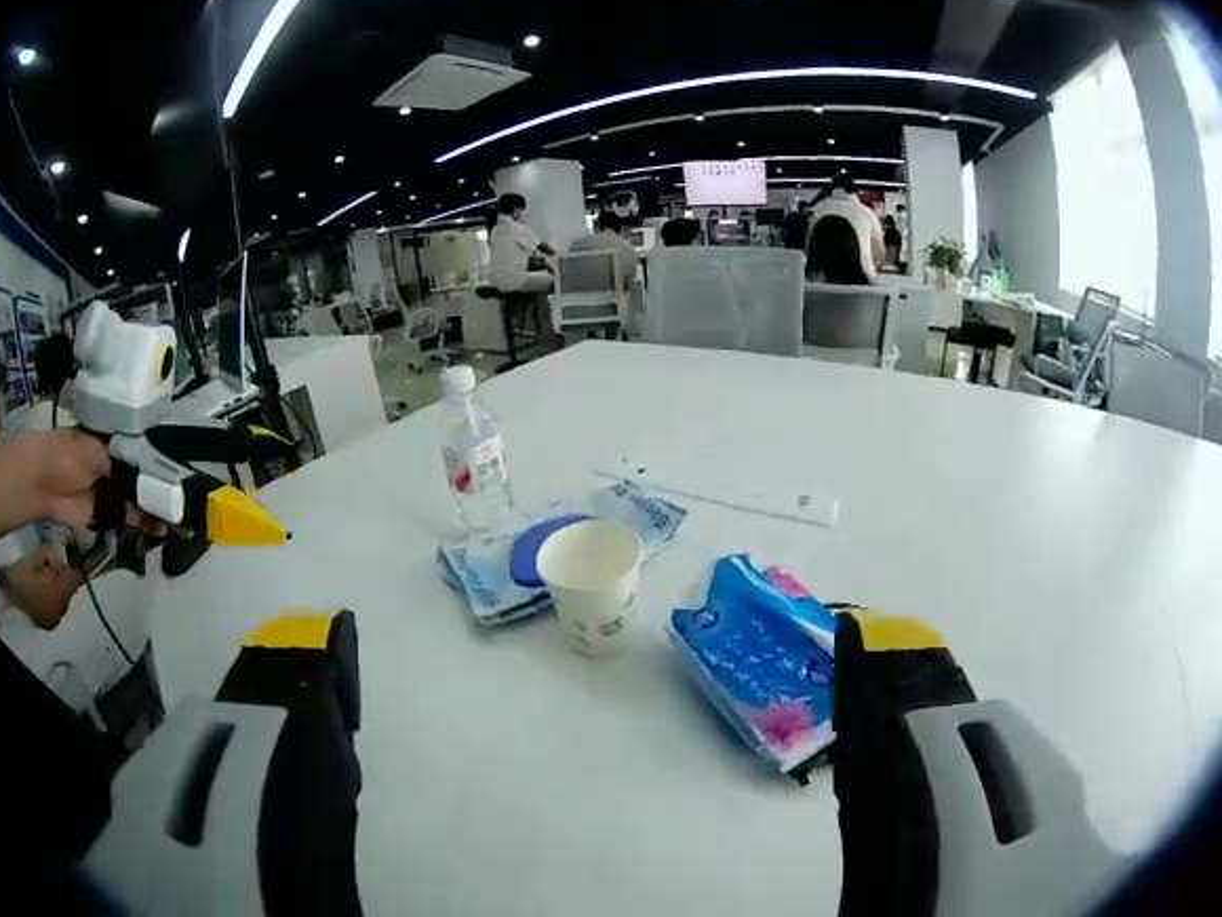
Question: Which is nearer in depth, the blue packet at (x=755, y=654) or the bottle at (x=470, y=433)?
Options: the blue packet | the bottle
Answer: the blue packet

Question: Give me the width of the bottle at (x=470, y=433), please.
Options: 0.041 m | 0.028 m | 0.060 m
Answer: 0.060 m

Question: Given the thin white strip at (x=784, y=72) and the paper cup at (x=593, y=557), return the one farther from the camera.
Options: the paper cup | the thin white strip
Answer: the thin white strip

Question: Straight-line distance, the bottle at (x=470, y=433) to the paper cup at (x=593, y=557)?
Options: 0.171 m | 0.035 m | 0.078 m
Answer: 0.171 m

